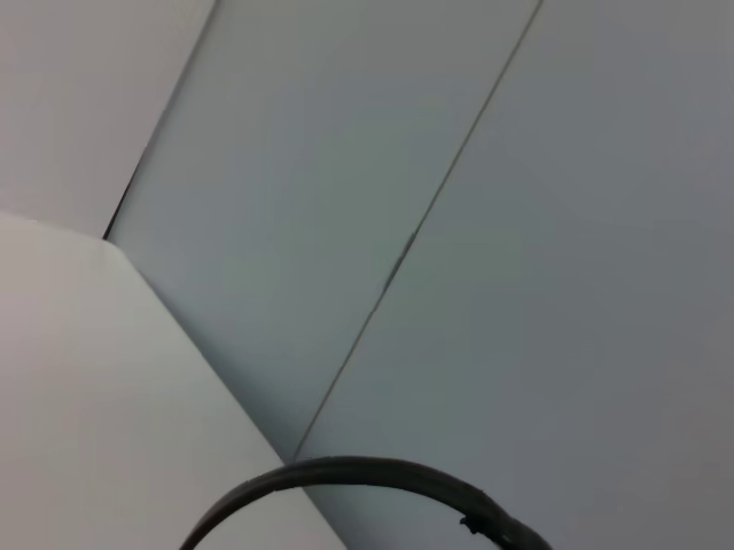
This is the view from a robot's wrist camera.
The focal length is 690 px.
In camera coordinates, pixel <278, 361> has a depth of 0.601 m.
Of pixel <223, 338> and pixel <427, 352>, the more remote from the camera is pixel <223, 338>.
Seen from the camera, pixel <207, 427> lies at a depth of 0.517 m.
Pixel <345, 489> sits 0.527 m from the camera.
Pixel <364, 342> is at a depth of 0.546 m.
